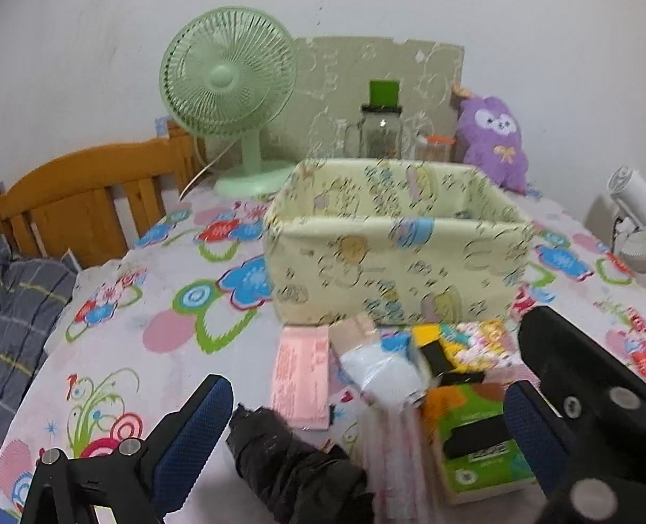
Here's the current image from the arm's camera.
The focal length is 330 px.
Input: depth from camera for the surface at 586,504
Reply in plain English.
Output: It's 1.0 inches away.
Input: depth from camera for the surface at 376,168
Reply in plain English.
Output: It's 13.3 inches away.
Input: depth from camera for the surface at 334,292
Reply in plain English.
Output: It's 9.5 inches away.
